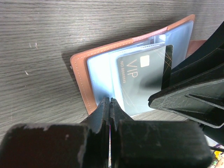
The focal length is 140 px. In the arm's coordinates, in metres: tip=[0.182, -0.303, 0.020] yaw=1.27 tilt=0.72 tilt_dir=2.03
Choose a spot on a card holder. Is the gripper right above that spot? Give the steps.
Card holder: at (81, 78)
Spot straight below the gripper: (104, 97)
Offset right in the picture ≈ -0.027 m
Offset up in the picture ≈ 0.030 m
Picture right, in the arm's axes = (cos(yaw), sin(yaw)) = (cos(1.27), sin(1.27)) = (0.296, 0.955)
Picture up, in the arm's axes = (-sin(yaw), cos(yaw)) = (-0.955, 0.296)
Move = offset right · picture right + offset up · picture up = -0.027 · (0.296, 0.955) + 0.030 · (-0.955, 0.296) = (-0.037, -0.017) m
New position = tip + move = (0.182, -0.303) + (-0.037, -0.017) = (0.145, -0.320) m
Length of the move = √((-0.037)² + (-0.017)²) = 0.041 m
Lined up (within 0.02 m)? 0.041 ≥ 0.02, so no
